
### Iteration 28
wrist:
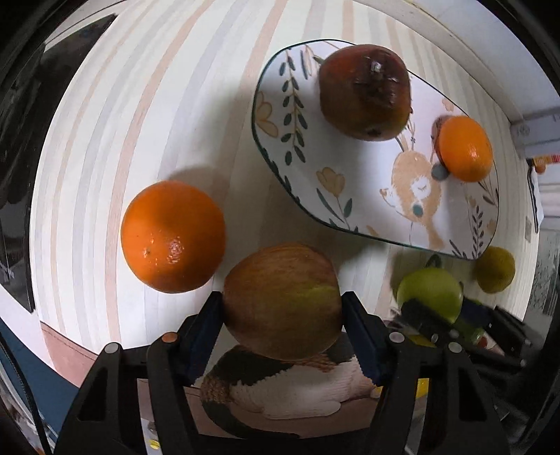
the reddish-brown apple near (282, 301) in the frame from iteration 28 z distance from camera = 88mm.

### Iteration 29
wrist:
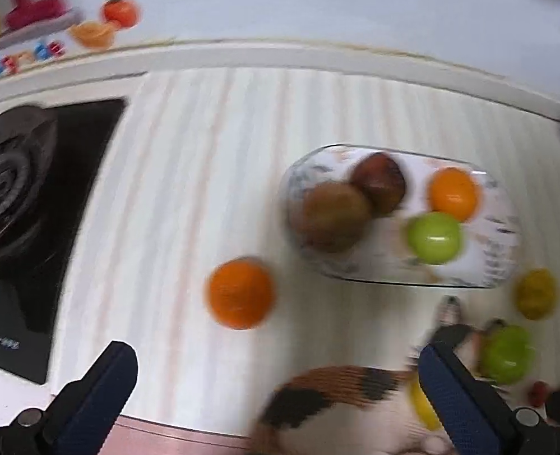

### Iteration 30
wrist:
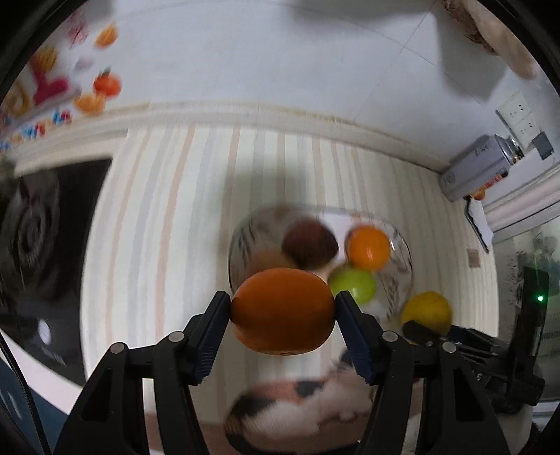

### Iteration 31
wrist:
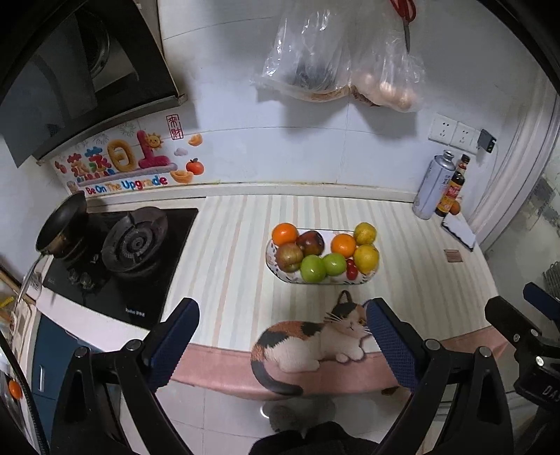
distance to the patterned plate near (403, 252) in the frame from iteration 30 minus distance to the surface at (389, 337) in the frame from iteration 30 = 244mm.
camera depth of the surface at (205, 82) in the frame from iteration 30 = 251mm.
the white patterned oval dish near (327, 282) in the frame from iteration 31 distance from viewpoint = 474mm.
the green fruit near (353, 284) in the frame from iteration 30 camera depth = 248mm.
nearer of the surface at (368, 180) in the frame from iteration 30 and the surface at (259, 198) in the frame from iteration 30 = The surface at (259, 198) in the frame from iteration 30.
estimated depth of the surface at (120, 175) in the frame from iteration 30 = 281mm.
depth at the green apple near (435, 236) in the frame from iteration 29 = 301mm.
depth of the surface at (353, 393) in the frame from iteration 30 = 255mm.
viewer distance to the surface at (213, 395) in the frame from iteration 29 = 289mm.
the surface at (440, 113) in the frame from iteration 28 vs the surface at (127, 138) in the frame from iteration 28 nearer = The surface at (127, 138) in the frame from iteration 28.
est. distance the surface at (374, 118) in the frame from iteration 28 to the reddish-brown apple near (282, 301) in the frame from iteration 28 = 102mm.
